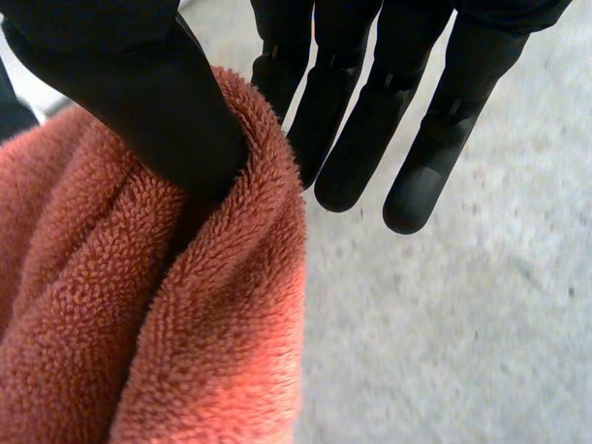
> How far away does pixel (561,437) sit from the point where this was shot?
53.3 centimetres
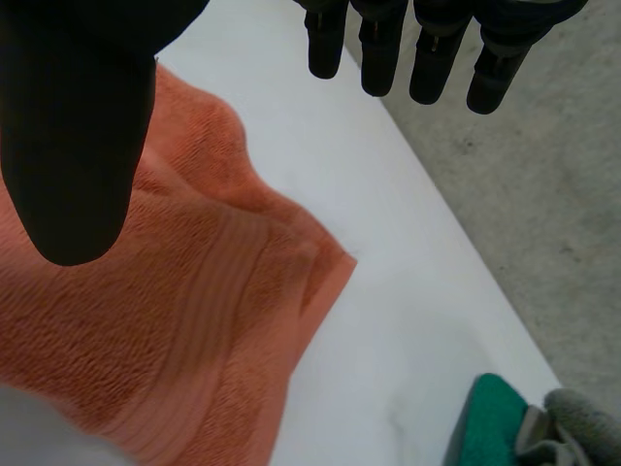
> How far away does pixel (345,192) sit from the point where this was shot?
39.9 centimetres
